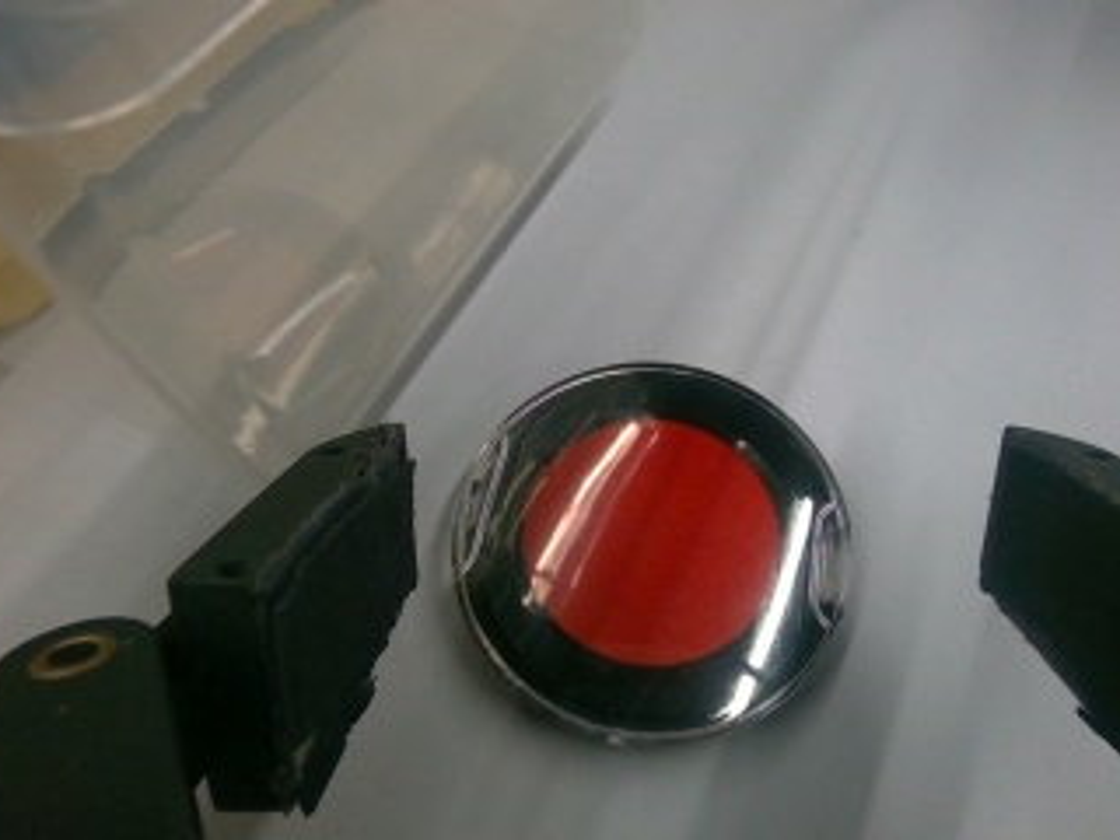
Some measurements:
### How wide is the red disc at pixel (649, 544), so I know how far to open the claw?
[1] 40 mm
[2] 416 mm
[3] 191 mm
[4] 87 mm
[1] 40 mm

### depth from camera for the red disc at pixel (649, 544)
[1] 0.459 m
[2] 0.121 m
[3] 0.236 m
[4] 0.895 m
[2] 0.121 m

